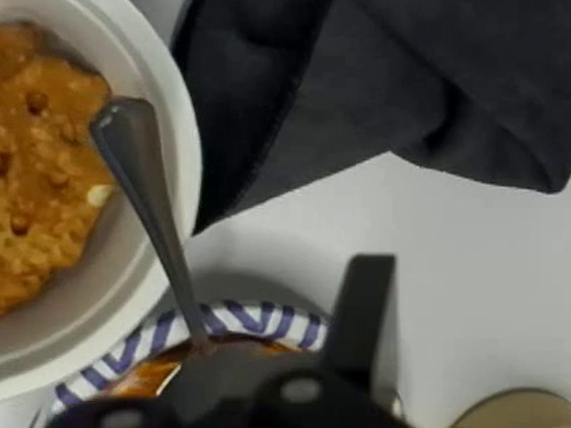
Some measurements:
Taking depth into account, the surface at column 135, row 321 and the surface at column 76, row 237 are 38 mm apart.
Relative to the camera, the surface at column 135, row 321 sits at a depth of 354 mm.
The 3D distance between the surface at column 373, row 80 and the surface at column 40, row 182 comes to 126 mm.
For the surface at column 144, row 158 versus the surface at column 551, row 136, closer to the camera is the surface at column 144, row 158.
